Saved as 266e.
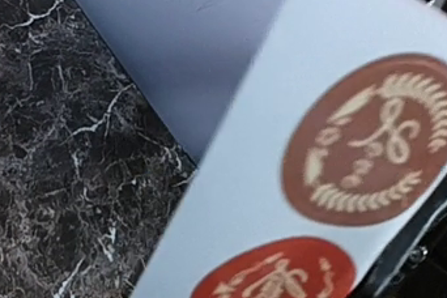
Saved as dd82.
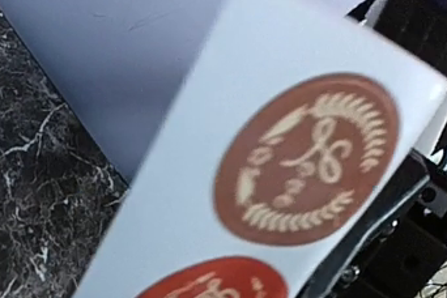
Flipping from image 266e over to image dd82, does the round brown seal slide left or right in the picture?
left
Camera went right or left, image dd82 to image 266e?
left
